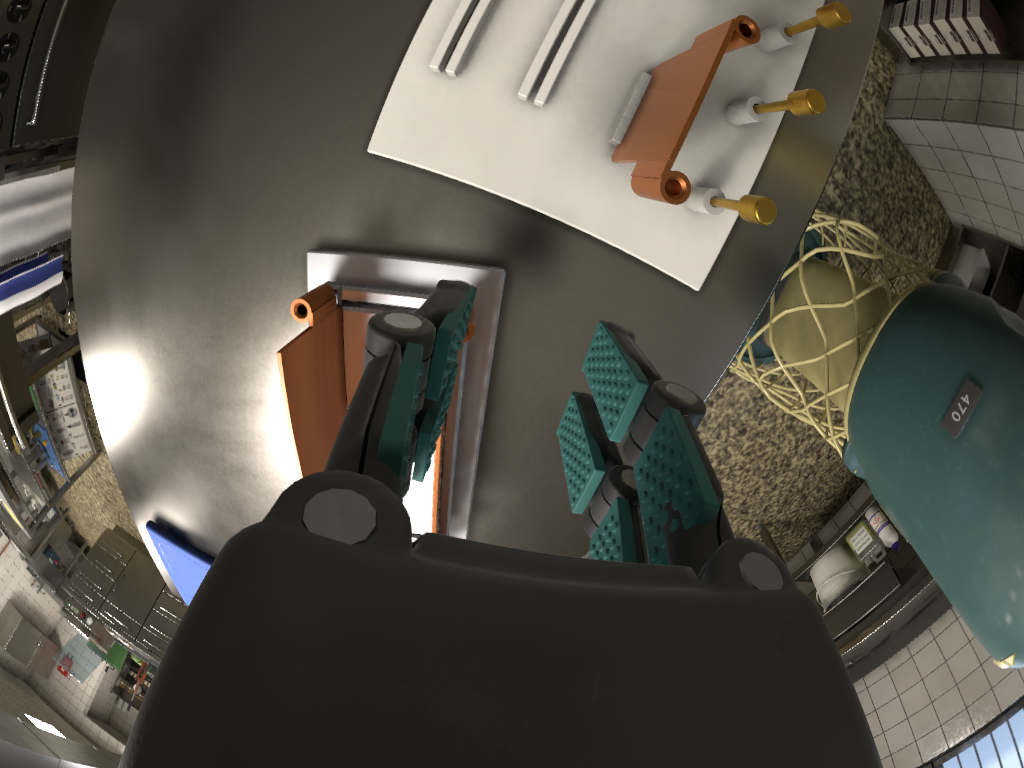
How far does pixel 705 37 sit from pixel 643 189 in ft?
0.300

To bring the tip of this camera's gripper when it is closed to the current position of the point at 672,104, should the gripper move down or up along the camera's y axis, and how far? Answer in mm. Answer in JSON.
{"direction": "up", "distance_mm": 132}

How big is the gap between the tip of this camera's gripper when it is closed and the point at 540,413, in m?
0.179

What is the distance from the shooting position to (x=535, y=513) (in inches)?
14.27

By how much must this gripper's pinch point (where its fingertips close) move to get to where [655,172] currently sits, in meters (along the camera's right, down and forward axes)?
(0.058, -0.091, 0.013)

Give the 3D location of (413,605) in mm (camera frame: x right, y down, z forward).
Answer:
(-8, 19, 29)

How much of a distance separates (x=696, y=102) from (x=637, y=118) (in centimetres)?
6.9

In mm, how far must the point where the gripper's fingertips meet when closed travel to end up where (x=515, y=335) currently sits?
149

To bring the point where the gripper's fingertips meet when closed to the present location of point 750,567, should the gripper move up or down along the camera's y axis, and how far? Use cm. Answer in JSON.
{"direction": "down", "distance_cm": 2.5}

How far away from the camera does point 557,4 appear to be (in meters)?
0.155

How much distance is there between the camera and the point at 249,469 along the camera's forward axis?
0.349 m

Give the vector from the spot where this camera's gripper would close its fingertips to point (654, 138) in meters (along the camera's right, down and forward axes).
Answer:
(0.064, -0.117, 0.021)

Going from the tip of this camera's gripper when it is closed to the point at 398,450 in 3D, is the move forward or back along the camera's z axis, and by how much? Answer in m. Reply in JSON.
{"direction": "back", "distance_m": 0.077}

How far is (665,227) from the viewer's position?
22.5 centimetres

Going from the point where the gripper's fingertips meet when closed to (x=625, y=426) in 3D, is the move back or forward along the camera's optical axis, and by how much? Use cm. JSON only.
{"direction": "back", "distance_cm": 2.7}

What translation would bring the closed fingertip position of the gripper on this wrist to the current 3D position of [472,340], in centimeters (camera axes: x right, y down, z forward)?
(-3.0, -3.1, 13.6)

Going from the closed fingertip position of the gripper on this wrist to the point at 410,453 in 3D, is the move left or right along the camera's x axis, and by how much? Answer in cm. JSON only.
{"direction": "left", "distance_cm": 2.9}

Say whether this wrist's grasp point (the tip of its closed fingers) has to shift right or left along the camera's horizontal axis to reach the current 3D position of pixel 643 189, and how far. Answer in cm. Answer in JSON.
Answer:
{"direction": "right", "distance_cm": 5.8}

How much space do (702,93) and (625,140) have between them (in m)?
0.075

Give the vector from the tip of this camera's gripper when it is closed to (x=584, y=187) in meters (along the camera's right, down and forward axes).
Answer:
(0.041, -0.121, 0.086)
